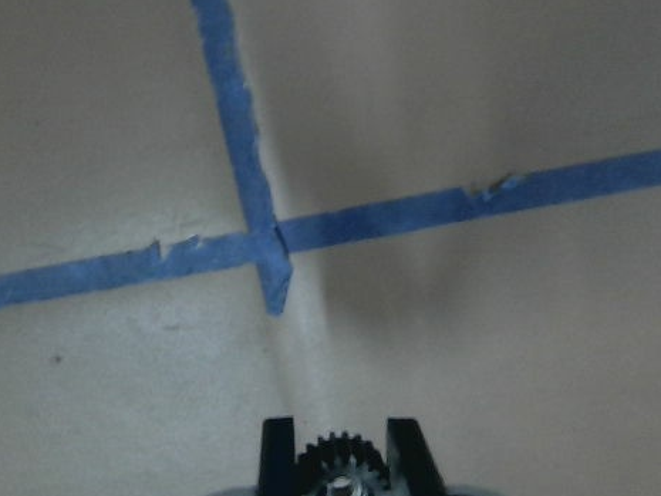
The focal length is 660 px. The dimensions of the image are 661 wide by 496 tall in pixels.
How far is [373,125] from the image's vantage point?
173mm

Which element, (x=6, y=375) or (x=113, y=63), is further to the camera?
(x=6, y=375)

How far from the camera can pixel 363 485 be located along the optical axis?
13.9 cm

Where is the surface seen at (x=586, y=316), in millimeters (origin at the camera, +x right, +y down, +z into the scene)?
(72, 19, 192)

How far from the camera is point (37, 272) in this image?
185mm

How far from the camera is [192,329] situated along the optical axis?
19.2 centimetres

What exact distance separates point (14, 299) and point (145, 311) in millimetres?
38

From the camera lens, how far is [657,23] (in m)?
0.17

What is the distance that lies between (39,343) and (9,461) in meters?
0.04

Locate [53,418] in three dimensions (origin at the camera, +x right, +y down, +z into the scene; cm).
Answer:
(-8.6, 5.3, 20.2)

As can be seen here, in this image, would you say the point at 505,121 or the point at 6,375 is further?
the point at 6,375

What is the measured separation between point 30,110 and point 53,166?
1.6 centimetres

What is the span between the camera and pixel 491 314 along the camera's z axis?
19.2 centimetres

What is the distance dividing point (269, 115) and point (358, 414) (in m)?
0.09

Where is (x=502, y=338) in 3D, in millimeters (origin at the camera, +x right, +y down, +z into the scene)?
(49, 26, 194)

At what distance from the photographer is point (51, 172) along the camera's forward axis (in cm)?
17.5

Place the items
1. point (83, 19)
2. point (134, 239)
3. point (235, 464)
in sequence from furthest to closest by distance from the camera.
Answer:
point (235, 464) > point (134, 239) > point (83, 19)

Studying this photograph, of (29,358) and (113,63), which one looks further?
(29,358)

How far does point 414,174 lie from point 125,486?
13.4cm

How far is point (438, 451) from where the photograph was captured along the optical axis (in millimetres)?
207

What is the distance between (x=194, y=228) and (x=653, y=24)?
12.8cm

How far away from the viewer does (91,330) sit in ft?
0.63

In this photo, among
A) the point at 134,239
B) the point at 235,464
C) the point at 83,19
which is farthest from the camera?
the point at 235,464
